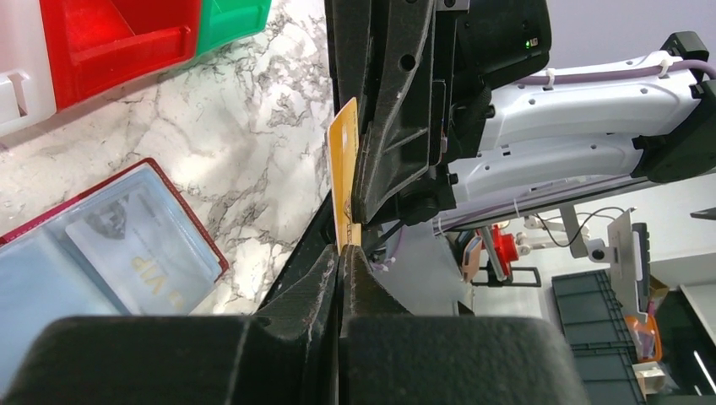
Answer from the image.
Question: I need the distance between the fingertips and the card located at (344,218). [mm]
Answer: 14

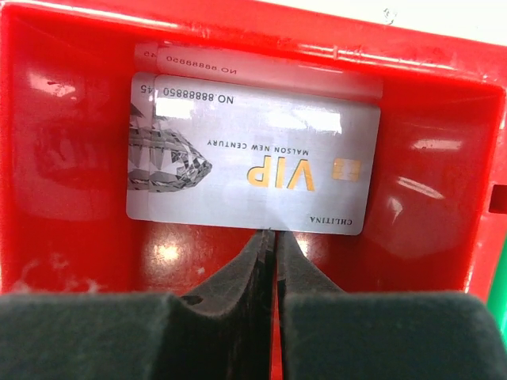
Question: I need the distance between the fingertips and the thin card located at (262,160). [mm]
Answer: 35

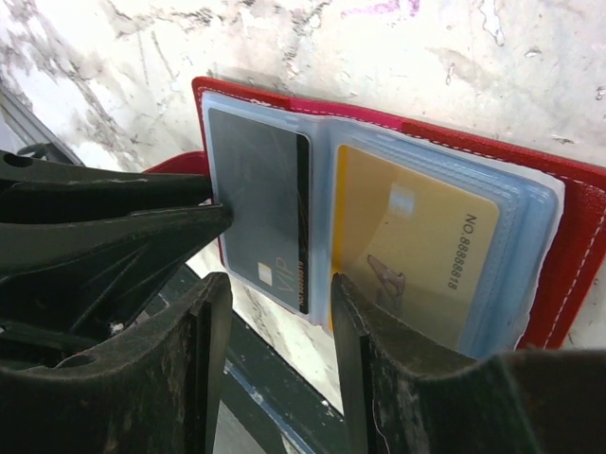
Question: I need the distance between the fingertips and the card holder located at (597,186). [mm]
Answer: 98

